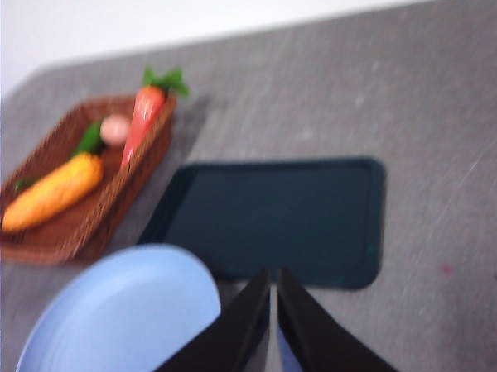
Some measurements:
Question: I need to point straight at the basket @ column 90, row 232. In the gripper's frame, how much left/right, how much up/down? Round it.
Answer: The gripper should go 19 cm left and 11 cm down.

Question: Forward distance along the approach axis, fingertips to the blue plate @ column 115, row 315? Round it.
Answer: About 20 cm along the axis.

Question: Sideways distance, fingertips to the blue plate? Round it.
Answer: Around 16 cm left.

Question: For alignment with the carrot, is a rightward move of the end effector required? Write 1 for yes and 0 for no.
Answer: 0

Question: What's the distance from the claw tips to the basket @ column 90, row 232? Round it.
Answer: Around 33 cm to the basket.

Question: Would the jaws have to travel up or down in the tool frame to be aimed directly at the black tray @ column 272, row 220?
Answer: Go down.

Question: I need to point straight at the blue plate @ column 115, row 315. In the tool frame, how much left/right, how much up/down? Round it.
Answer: You'd move 16 cm left and 19 cm down.

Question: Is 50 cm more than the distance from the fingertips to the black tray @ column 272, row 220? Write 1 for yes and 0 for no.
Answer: 1

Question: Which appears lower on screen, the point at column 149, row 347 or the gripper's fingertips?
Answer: In the photo, the point at column 149, row 347 appears lower than the gripper's fingertips.

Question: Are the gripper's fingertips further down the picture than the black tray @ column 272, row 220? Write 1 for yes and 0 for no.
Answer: 1.

